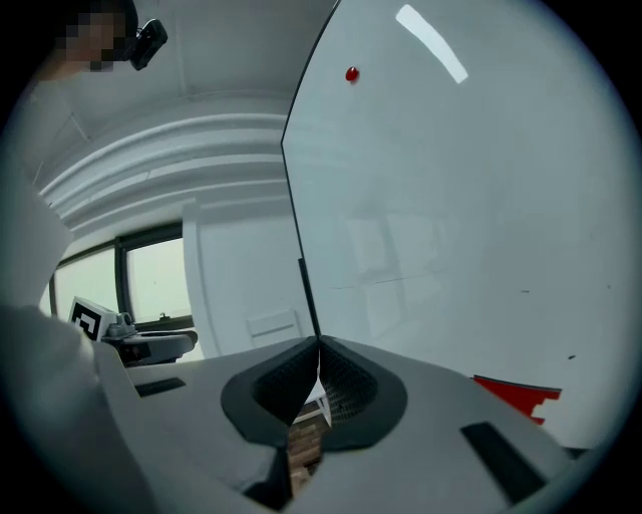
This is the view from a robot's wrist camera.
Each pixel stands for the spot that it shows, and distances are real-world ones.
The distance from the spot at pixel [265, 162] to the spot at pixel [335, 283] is 1192 millimeters.
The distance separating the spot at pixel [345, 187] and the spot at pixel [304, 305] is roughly 1018 millimeters.
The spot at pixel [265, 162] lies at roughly 1060 millimeters from the camera.
